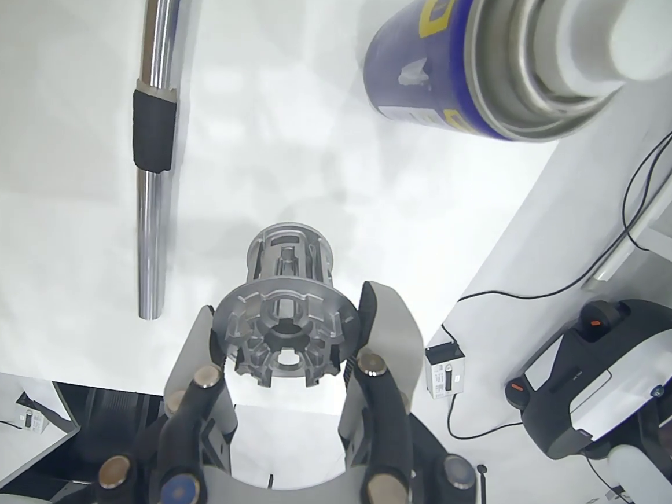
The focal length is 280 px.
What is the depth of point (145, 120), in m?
0.124
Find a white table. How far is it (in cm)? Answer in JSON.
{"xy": [23, 131], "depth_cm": 13.6}
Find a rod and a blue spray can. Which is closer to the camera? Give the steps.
Rod: at (151, 160), depth: about 13.5 cm
Blue spray can: at (456, 62), depth: about 6.0 cm
Depths: 6.0 < 13.5
Closer: blue spray can
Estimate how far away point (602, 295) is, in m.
0.982
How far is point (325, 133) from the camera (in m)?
0.145
